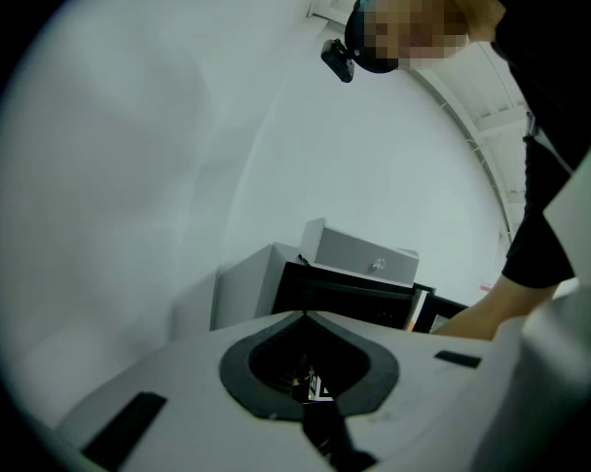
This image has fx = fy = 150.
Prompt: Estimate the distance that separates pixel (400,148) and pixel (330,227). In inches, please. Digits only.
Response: 34.4

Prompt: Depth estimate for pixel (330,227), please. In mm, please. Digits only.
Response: 227

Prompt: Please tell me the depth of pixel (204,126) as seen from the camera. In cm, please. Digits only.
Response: 41.3

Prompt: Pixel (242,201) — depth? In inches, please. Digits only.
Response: 21.0

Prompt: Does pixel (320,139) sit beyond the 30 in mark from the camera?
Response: no

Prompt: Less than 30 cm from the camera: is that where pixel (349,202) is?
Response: no

